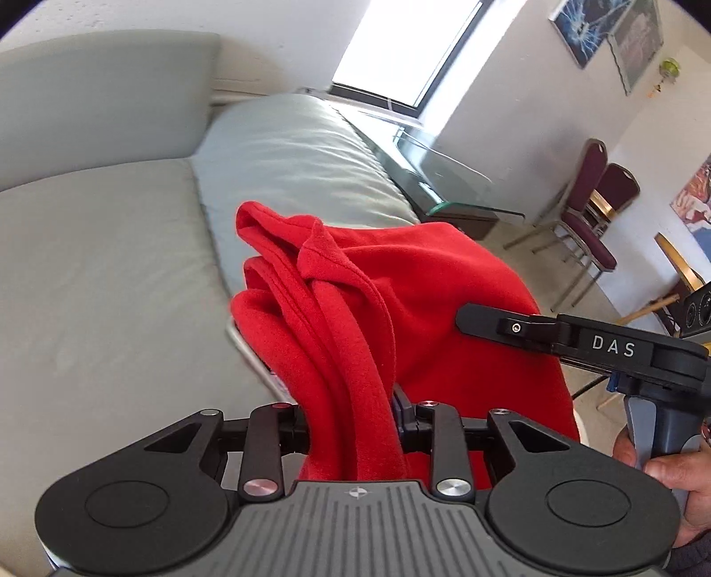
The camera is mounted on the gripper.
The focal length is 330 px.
<question>The grey sofa at 102,266 closer than 50 centimeters to the lens? Answer in JSON.</question>
<answer>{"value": true}</answer>
<question>Which has the larger depth value, the surface at 554,83 or the surface at 353,47? Answer in JSON.</question>
<answer>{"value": "surface at 554,83"}</answer>
<question>what depth is the surface at 592,309 at
Answer in centimeters. Roughly is fine. Answer in JSON.</question>
<answer>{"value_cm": 189}</answer>
<question>is the camera less than 63 centimeters away from the surface at 228,388
Answer in JSON.</question>
<answer>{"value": true}</answer>
